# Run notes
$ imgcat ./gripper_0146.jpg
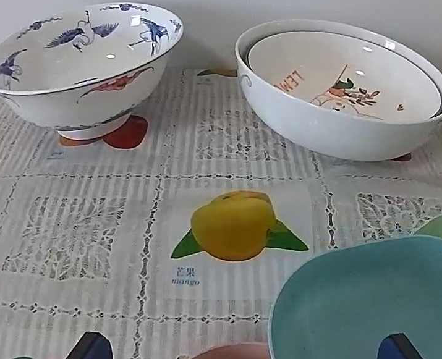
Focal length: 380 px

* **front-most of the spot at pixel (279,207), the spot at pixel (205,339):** The spot at pixel (205,339)
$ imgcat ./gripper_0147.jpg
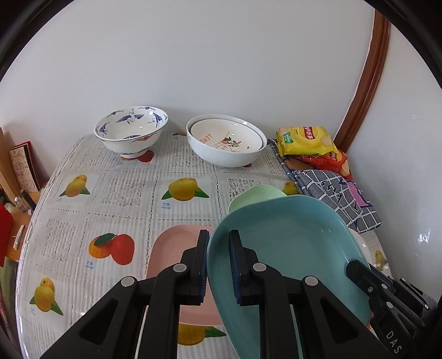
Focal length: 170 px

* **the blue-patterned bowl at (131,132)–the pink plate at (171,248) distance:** 13.2 inches
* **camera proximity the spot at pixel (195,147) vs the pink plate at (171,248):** The pink plate at (171,248)
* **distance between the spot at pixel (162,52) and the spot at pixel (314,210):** 18.4 inches
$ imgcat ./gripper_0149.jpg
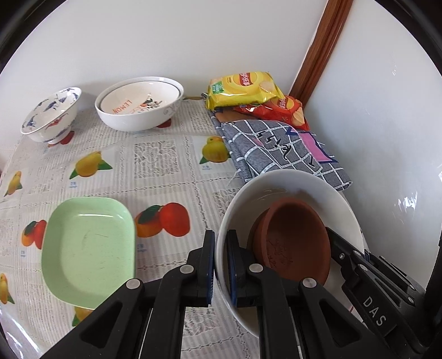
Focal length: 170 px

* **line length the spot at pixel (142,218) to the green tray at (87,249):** 3.7 inches
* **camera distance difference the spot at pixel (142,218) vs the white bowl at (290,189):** 3.7 inches
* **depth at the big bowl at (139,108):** 14.1 inches
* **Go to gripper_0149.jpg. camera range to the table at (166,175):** 10.9 inches
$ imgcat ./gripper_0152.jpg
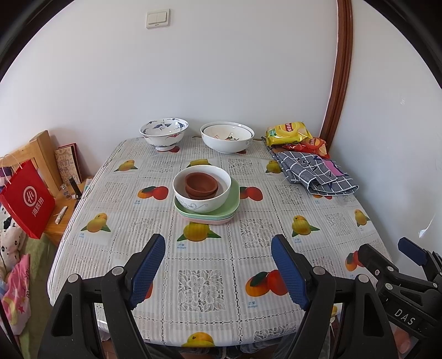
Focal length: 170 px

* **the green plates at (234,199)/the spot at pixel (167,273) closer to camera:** The spot at pixel (167,273)
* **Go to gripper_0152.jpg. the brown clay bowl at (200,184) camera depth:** 14.7 inches
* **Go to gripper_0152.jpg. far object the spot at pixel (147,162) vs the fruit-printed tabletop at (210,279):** The spot at pixel (147,162)
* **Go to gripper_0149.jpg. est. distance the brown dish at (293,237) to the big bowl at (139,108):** 16.0 inches
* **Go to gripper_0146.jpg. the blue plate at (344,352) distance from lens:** 6.3 inches
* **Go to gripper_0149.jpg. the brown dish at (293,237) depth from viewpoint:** 4.8 inches
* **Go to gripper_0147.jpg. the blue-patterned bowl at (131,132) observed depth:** 15.5 inches
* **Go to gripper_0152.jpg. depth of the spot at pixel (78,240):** 11.1 inches
